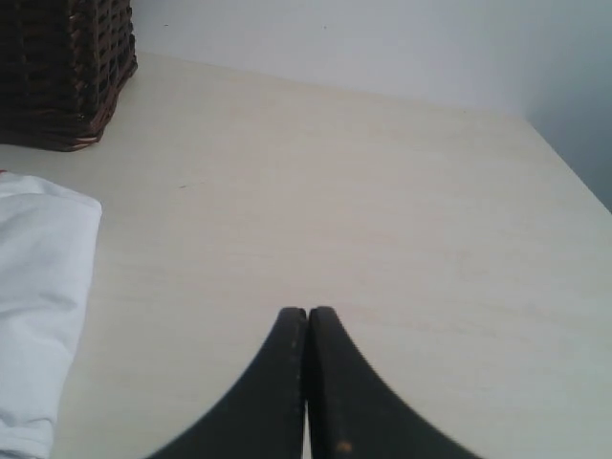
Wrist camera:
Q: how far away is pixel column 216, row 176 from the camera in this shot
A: I'd estimate 45.0 centimetres.
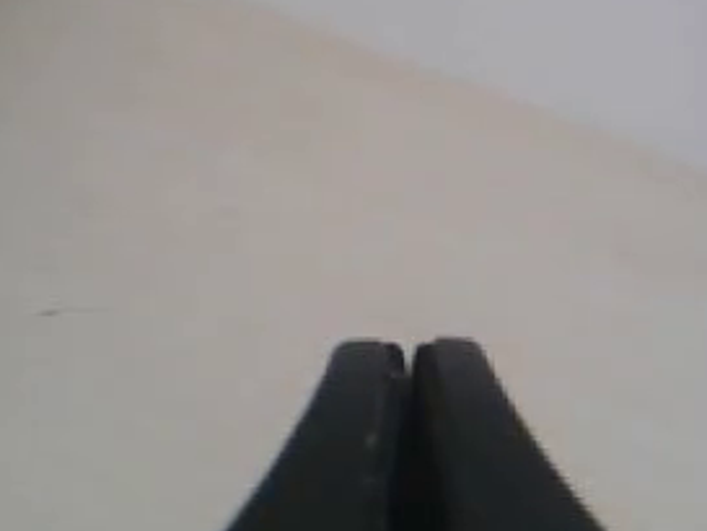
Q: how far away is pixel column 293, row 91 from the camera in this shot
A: I'd estimate 62.5 centimetres.
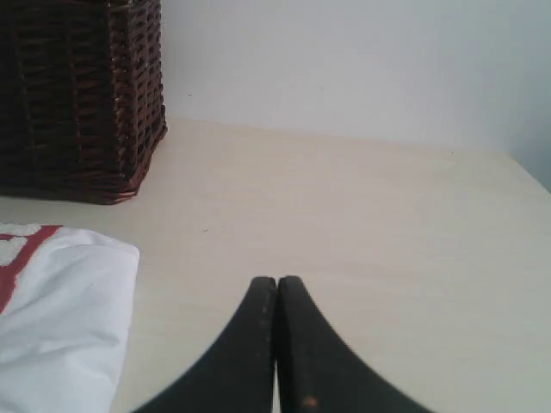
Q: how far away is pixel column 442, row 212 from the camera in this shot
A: I'd estimate 53.1 centimetres.
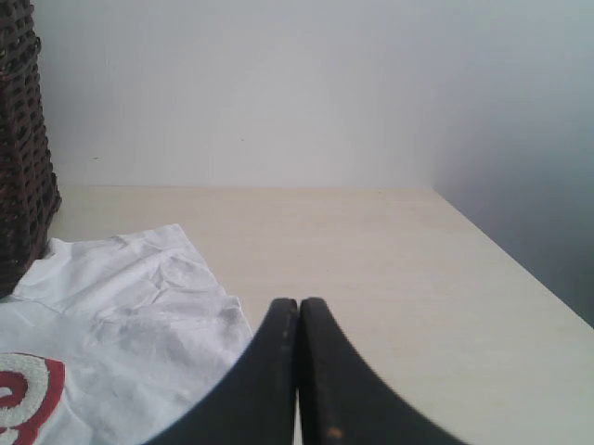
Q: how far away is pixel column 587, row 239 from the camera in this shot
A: I'd estimate 85.1 centimetres.
